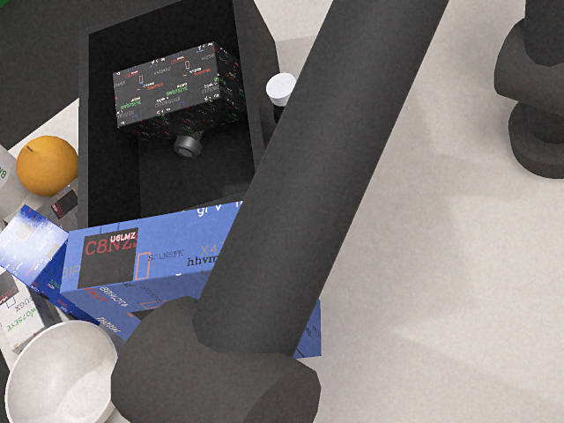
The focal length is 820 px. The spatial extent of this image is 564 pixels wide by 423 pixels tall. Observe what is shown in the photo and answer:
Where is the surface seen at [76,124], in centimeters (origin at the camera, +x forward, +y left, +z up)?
(105.6, 26.4, 11.1)

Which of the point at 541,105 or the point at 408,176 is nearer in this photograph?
the point at 541,105

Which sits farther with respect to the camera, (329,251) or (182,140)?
(182,140)

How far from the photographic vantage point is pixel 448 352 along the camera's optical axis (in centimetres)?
74.9

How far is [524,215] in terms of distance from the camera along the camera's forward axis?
78.9 centimetres

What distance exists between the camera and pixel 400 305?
787mm

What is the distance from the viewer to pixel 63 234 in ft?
2.65

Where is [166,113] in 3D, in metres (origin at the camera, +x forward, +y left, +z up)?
(0.871, 0.122, 0.104)

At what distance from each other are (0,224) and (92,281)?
0.36 m

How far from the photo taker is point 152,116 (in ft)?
2.88

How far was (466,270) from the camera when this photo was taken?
30.78 inches

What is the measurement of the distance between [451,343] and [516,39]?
0.28m

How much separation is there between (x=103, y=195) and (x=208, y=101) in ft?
0.48

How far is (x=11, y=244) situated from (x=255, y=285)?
1.662 feet

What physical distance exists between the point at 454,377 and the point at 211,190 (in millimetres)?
347

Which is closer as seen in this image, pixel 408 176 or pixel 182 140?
pixel 408 176

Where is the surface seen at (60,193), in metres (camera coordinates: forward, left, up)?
(0.964, 0.260, 0.021)

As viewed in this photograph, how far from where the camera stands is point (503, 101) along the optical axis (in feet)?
2.82

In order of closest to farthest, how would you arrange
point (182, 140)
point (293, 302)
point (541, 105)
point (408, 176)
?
1. point (293, 302)
2. point (541, 105)
3. point (408, 176)
4. point (182, 140)

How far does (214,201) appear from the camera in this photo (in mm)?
768

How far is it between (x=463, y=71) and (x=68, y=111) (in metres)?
0.51

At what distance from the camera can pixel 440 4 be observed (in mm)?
413

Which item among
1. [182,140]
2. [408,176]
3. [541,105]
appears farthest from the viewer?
[182,140]
